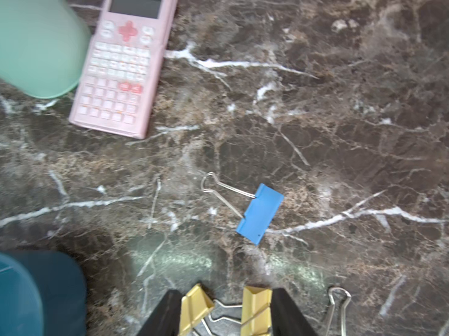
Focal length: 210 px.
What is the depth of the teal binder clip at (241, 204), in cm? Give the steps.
Real span: about 8.1 cm
Edge pixels: (201, 181), (271, 221)
Apparent span = sqrt((271 - 201)^2 + (221 - 181)^2) = 81 px
Distance from the camera = focal length * real span / apparent span = 210 * 8.1 / 81 = 21.0 cm
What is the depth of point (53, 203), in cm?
22.8
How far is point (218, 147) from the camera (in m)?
0.222
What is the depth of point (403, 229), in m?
0.202
